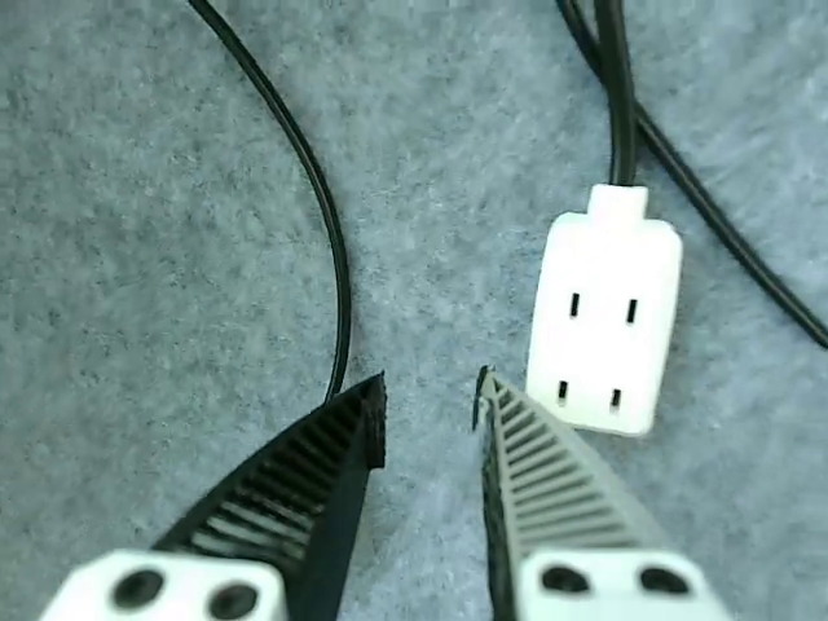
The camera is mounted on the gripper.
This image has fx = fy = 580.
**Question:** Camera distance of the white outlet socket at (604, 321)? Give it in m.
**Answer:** 0.126 meters

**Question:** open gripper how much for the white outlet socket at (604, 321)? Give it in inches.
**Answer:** 1.2 inches

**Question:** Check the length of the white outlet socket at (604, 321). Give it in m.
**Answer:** 0.054 meters

